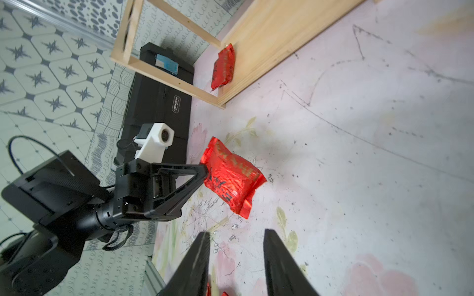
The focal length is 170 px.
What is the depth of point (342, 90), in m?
0.197
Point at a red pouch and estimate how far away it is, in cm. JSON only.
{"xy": [234, 179], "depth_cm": 19.4}
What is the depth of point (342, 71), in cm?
20.2
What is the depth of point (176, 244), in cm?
45.6
